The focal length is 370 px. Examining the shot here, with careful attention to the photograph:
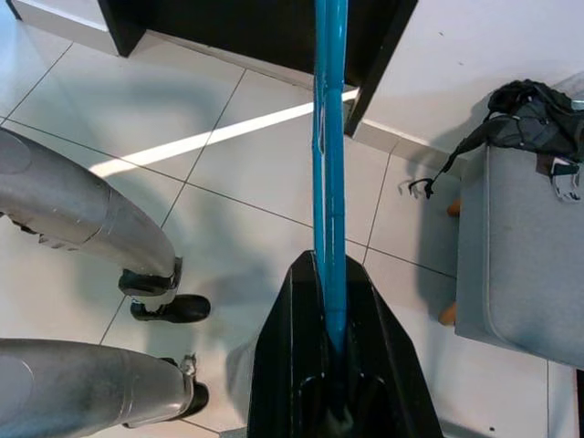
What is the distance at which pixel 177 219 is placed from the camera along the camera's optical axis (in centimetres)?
96.5

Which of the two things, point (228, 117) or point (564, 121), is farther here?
point (228, 117)

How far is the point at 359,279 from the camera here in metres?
0.09

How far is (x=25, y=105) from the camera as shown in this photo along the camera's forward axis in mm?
1039

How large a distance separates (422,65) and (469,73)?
108mm

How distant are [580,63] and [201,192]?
3.032 ft

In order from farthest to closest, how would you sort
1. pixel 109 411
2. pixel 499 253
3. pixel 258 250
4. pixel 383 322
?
pixel 258 250, pixel 499 253, pixel 109 411, pixel 383 322

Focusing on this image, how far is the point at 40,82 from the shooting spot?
1.07 metres

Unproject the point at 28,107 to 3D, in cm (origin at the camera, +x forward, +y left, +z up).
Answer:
(103.8, 73.9, 29.5)

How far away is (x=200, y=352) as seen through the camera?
0.84 meters

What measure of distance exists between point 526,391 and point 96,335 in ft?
3.34

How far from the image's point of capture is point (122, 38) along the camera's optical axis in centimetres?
109.4

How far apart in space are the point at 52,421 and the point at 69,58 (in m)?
1.13

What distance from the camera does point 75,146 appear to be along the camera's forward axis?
1.01m

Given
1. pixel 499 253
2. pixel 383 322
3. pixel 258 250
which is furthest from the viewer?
pixel 258 250

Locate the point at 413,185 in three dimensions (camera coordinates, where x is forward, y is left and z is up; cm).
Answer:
(108.1, -36.0, 7.8)

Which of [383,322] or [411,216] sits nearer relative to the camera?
[383,322]

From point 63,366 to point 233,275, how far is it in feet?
1.97

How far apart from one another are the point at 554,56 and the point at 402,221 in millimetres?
502

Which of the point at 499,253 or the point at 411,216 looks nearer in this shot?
the point at 499,253

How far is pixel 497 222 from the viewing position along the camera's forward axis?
73.3cm

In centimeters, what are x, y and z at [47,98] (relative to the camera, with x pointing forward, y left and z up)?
(105.5, 69.7, 32.7)

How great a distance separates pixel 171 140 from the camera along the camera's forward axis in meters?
1.06
